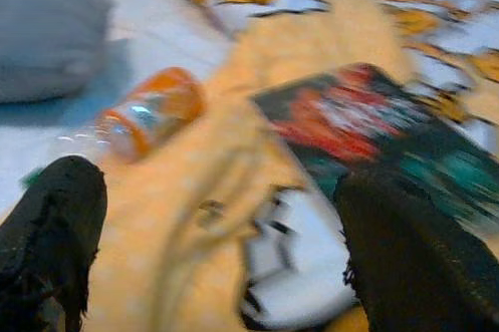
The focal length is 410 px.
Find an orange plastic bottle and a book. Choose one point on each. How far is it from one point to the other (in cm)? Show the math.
Orange plastic bottle: at (167, 101), depth: about 37.3 cm
Book: at (347, 118), depth: about 36.3 cm
Difference across the image: about 16.2 cm
Depth difference = 37.3 - 36.3 = 1.0 cm
Straight-line distance = sqrt(difference across the image^2 + depth difference^2) = sqrt(16.2^2 + 1.0^2) = 16.2 cm
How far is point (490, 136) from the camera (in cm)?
37.3
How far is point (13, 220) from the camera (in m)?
0.072
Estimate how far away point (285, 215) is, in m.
0.300
